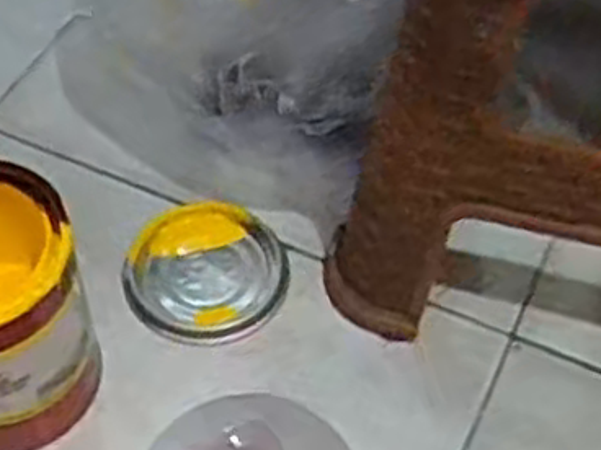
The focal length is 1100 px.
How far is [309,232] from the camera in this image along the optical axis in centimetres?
72.4

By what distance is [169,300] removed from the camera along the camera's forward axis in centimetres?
69.0

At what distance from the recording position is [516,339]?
0.687 meters

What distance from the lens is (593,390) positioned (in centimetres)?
65.7

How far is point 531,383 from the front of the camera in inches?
26.20

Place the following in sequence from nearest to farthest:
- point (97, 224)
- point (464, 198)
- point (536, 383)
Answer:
1. point (464, 198)
2. point (536, 383)
3. point (97, 224)

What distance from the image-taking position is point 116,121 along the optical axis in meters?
0.781

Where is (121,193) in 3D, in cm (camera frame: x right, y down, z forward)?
(-12.2, -2.2, 74.6)

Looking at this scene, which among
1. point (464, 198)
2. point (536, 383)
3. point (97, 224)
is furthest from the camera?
point (97, 224)

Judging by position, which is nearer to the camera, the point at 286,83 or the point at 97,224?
the point at 286,83

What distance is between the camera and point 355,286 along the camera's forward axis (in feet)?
2.239

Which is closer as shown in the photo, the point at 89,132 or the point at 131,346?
the point at 131,346

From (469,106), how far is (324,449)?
20.5cm

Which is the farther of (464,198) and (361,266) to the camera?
(361,266)

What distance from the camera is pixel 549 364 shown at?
2.207 ft

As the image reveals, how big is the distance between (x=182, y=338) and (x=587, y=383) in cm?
23.9

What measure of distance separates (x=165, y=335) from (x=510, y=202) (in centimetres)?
22.8

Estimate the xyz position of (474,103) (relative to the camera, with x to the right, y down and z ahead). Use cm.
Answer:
(8.4, -5.9, 54.3)

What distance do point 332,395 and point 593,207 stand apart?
0.188 meters

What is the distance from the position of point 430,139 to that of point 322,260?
159 millimetres

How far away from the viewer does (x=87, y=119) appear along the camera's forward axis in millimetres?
786

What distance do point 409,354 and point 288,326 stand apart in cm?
7.5

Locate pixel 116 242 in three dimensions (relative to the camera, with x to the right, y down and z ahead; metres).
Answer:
(-0.121, 0.011, 0.719)
